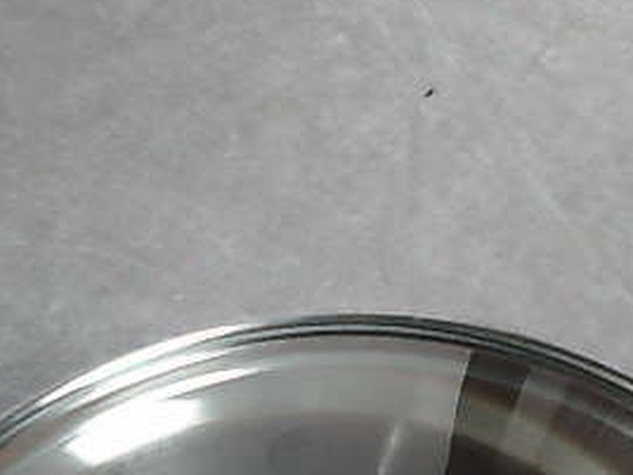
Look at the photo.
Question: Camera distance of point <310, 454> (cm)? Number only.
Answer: 18.2

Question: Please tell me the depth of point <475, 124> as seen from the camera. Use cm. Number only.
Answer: 43.7

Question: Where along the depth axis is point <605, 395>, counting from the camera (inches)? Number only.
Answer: 7.0

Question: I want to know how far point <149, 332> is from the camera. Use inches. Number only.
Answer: 14.5

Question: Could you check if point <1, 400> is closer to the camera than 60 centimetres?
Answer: Yes.

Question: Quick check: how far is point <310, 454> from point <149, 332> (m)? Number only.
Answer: 0.195

